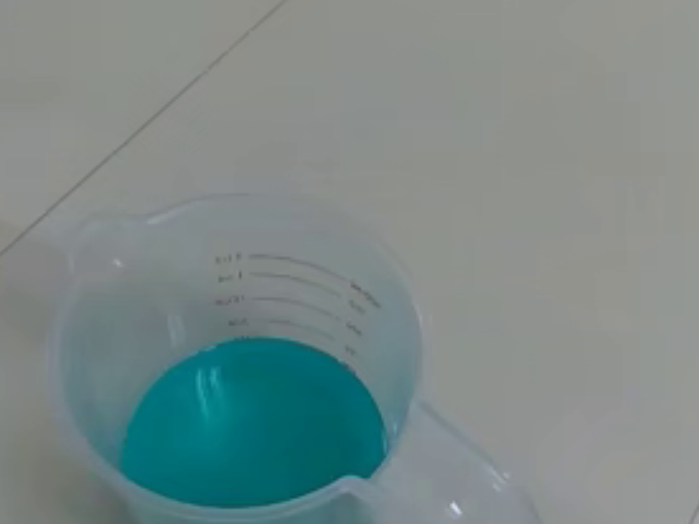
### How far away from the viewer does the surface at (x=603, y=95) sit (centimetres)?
43.8 centimetres

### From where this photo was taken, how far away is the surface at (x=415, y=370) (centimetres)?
26.6 centimetres

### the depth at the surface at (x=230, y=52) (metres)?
0.445 metres

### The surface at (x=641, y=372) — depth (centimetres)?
36.0 centimetres

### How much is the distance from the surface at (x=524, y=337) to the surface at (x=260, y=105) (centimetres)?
15.0 centimetres

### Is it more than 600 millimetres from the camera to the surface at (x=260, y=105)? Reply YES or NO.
NO

